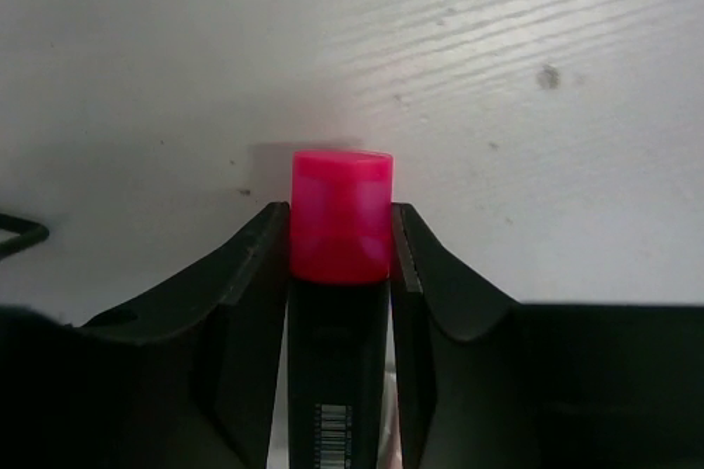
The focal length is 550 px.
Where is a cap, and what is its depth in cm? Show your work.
Position in the image: (343, 216)
Endpoints: (291, 216), (391, 218)
Apparent size = sqrt((391 - 291)^2 + (218 - 216)^2) = 100 px
Physical size ≈ 2.4 cm
Distance from the camera = focal length * physical size / apparent size = 550 * 2.4 / 100 = 13.2 cm
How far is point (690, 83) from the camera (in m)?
0.171
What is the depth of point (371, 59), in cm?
16.0
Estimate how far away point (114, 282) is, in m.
0.165
